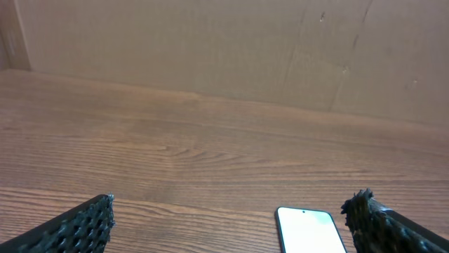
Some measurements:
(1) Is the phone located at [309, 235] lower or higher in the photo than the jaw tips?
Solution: In the photo, the phone located at [309, 235] appears lower than the jaw tips.
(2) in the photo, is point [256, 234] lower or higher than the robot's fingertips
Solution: Point [256, 234] is lower in the photo.
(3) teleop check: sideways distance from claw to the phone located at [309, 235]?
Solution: 106 mm to the right or so.
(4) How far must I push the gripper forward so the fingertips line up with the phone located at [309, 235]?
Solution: Something like 124 mm.
